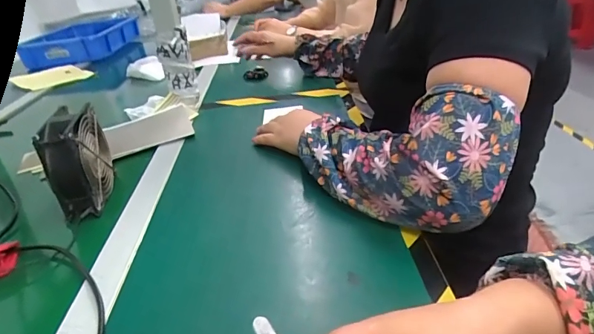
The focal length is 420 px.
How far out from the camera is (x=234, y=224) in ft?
1.739

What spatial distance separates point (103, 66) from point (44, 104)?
0.418m

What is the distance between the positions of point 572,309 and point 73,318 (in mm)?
386

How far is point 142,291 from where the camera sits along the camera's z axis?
0.421m

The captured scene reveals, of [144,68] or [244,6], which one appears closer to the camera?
[144,68]

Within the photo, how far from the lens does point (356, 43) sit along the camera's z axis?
0.935m

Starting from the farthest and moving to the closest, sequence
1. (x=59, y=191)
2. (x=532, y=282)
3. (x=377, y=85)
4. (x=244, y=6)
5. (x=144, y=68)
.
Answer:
1. (x=244, y=6)
2. (x=144, y=68)
3. (x=377, y=85)
4. (x=59, y=191)
5. (x=532, y=282)

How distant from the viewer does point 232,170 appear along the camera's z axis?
24.88 inches

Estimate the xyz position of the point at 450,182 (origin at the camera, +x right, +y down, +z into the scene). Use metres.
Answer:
(0.143, 0.014, 0.390)

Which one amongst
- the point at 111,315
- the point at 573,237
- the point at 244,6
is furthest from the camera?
the point at 244,6

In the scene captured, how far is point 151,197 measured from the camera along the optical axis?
22.66 inches

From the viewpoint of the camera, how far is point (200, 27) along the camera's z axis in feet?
4.963

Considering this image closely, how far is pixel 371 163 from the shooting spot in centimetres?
45.4

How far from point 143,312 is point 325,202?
0.232 m

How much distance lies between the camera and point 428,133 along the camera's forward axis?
0.403m

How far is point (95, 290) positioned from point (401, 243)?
1.006ft

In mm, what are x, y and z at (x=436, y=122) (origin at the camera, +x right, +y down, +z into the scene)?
(134, -43, 402)

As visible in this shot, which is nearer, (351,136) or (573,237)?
(351,136)

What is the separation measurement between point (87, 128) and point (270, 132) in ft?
0.839

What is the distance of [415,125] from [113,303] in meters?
0.340

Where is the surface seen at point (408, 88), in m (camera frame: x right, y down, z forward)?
(0.173, -0.121, 0.645)

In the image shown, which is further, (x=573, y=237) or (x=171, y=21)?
(x=573, y=237)

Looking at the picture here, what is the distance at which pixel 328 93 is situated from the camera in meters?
0.876
